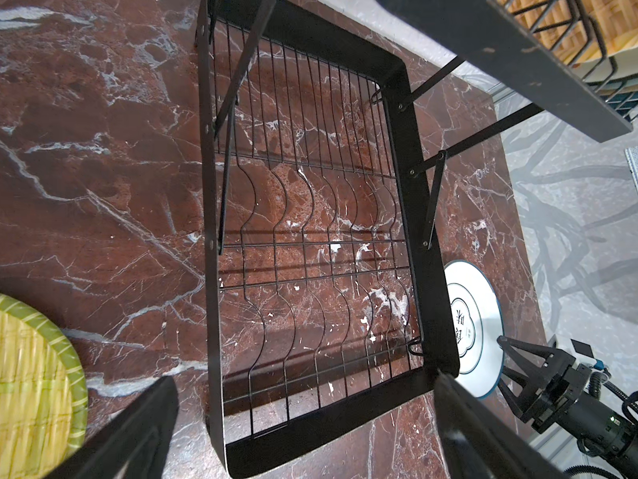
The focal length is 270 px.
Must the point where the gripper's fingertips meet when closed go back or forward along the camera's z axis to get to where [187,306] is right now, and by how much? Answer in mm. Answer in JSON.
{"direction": "forward", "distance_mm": 150}

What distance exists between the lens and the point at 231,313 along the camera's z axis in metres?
0.27

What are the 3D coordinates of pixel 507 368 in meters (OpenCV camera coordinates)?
(0.315, 0.203, 0.468)

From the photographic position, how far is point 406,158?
396 millimetres

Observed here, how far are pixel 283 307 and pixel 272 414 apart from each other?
0.10 m

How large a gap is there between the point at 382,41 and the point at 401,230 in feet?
1.11

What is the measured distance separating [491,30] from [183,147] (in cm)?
26.5

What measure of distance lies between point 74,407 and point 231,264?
15.2cm

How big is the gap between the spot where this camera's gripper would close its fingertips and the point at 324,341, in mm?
232

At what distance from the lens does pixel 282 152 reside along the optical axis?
33.3 centimetres

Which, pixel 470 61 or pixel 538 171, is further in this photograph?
pixel 538 171

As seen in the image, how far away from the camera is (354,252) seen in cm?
36.9

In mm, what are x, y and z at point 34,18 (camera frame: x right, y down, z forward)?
(-249, -181, 220)

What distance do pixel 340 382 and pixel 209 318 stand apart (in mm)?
181

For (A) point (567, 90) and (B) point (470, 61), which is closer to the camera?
(B) point (470, 61)

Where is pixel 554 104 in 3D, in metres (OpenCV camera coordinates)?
(0.129, -0.070, 0.154)

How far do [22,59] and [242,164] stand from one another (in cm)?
19.4

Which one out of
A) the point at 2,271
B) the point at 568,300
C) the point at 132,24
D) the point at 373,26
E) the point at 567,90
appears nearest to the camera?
the point at 567,90

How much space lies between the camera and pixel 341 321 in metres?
0.34

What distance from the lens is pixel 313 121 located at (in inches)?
14.69

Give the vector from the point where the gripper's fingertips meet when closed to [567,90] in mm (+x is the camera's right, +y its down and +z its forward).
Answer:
(132, -122, 49)

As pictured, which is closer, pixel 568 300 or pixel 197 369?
pixel 197 369

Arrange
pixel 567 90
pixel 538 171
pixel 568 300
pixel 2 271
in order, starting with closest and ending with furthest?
pixel 567 90
pixel 2 271
pixel 568 300
pixel 538 171

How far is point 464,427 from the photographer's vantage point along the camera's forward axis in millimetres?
79

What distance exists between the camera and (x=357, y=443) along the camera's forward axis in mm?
318

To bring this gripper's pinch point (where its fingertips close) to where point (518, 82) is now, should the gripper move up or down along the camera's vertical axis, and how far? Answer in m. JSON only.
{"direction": "up", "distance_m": 0.119}

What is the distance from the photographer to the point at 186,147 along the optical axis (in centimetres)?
27.1
